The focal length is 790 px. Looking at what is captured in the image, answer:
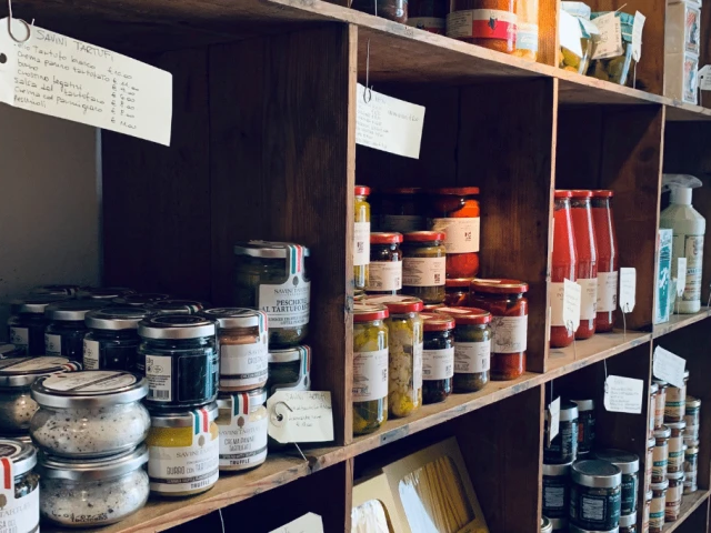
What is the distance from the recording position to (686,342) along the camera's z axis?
257 cm

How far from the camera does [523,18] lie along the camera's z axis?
141 centimetres

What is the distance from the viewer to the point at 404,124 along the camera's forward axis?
1.23 meters

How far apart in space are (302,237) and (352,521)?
0.57 metres

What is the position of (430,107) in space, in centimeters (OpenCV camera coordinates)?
(16, -34, 169)

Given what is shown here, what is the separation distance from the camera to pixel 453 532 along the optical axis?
1.61 meters

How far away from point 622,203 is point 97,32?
56.5 inches

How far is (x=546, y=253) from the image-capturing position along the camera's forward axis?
5.07 feet

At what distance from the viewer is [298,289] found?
3.41 feet

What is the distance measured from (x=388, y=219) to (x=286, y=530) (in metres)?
0.72

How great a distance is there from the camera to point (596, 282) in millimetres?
1894

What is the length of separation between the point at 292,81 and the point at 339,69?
82 mm

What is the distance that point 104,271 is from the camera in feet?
4.69

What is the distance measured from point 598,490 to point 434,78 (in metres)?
1.06

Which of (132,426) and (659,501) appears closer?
(132,426)

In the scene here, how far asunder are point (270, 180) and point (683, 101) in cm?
150

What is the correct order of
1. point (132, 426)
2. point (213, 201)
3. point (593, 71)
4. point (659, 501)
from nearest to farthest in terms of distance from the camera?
point (132, 426), point (213, 201), point (593, 71), point (659, 501)

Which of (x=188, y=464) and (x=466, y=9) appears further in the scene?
(x=466, y=9)

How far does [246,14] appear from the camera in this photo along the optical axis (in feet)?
3.22

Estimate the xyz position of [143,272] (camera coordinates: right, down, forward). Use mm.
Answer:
(-364, 11, 1357)

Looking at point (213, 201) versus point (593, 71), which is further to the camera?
point (593, 71)

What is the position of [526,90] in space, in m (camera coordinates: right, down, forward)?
(0.34, -0.35, 1.54)

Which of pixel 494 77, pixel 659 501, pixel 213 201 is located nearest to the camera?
pixel 213 201
